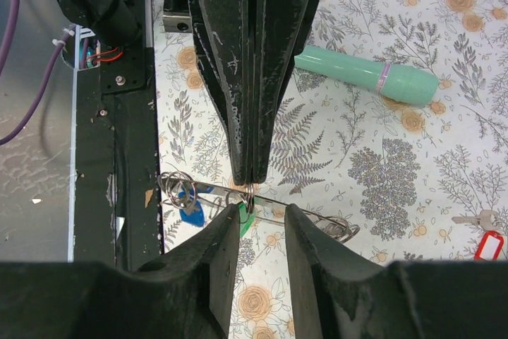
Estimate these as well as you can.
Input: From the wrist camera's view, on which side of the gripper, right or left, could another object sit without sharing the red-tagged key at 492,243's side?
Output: left
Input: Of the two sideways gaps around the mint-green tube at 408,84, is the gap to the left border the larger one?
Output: yes
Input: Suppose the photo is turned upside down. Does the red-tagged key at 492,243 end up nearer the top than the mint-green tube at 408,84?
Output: yes
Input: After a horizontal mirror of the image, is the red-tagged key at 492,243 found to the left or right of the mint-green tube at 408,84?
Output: left
